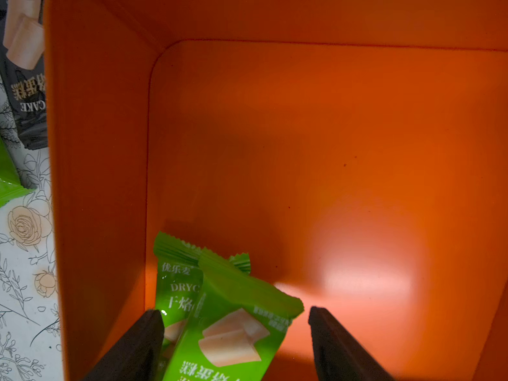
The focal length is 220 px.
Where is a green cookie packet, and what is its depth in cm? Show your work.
Pixel: (242, 316)
Edge pixels: (187, 318), (279, 347)
Size in the image = √((279 - 187)² + (347 - 318)²) = 96 px
Real size ≈ 4.1 cm
Distance from the camera = focal length × real size / size in the image = 220 × 4.1 / 96 = 9.4 cm
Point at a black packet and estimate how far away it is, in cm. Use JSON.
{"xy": [20, 66], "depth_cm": 11.2}
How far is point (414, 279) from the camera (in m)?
0.110
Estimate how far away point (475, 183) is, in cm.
9.9
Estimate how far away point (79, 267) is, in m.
0.079
